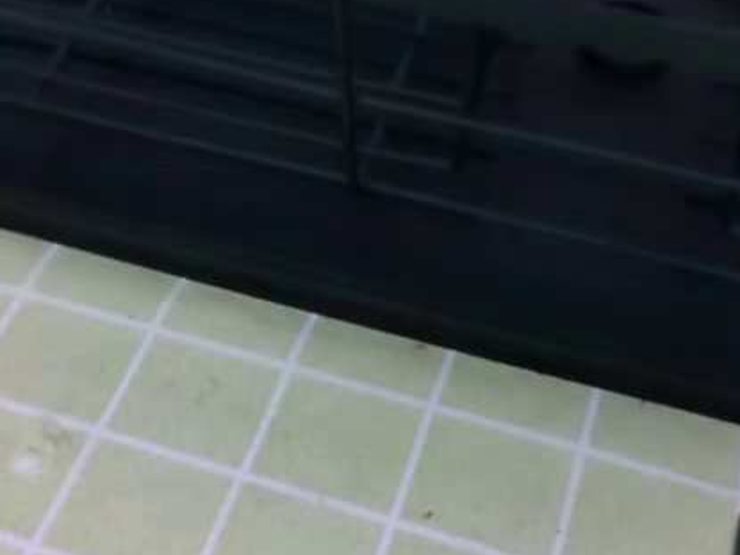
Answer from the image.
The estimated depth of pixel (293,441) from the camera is thirty-five centimetres.
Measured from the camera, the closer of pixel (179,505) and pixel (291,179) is pixel (179,505).
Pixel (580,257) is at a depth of thirty-eight centimetres.
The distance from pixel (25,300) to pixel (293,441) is eleven centimetres.
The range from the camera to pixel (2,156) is forty centimetres.
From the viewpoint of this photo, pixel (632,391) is thirty-six centimetres away.
